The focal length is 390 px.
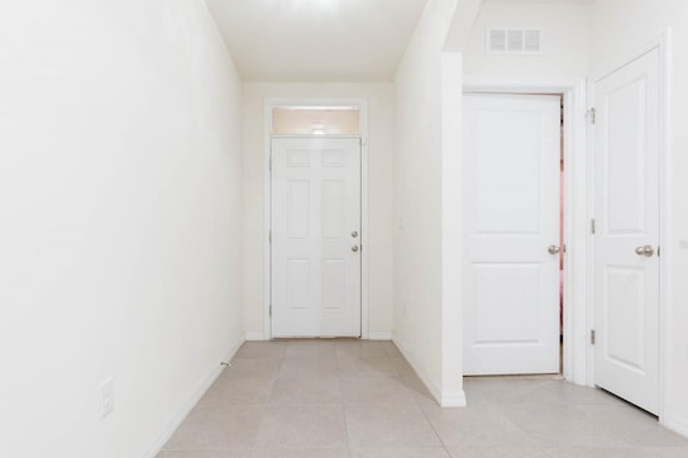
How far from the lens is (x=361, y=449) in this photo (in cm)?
172

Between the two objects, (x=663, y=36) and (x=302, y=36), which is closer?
(x=663, y=36)

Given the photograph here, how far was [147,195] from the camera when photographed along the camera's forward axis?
1.62 meters

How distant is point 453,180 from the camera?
7.54 ft

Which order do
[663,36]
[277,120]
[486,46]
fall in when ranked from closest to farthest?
[663,36] < [486,46] < [277,120]

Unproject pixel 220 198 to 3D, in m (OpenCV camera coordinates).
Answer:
(-0.92, -0.23, 2.87)

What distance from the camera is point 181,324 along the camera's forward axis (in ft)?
6.60

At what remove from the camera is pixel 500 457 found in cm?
170

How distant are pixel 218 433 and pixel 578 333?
7.74 feet

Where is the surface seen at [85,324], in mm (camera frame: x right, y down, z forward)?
(-813, 300, 1165)

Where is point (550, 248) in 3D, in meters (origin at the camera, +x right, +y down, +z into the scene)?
(1.43, 0.14, 2.80)

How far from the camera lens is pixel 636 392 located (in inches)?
89.9

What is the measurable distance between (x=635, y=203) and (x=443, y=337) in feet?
4.34

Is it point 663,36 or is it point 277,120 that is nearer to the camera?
point 663,36

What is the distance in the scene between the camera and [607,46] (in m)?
2.60

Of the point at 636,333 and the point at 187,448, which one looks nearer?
the point at 187,448

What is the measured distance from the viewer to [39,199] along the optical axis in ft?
3.22

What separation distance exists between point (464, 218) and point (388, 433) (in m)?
1.52

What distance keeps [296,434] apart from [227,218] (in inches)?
70.1

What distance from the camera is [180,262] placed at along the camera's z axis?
79.0 inches

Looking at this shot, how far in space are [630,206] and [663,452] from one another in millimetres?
1278

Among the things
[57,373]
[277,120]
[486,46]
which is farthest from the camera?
[277,120]

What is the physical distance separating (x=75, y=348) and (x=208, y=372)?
1455 mm
